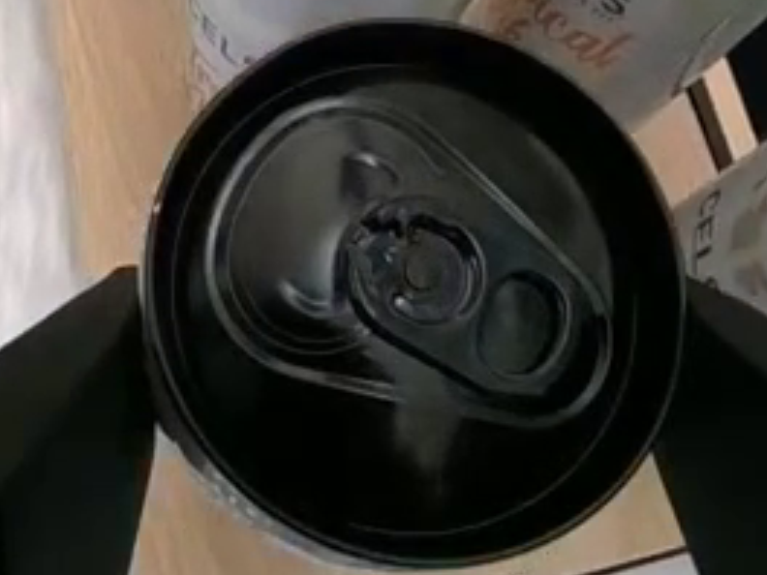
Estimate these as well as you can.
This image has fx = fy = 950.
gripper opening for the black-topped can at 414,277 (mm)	52
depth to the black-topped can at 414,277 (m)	0.092
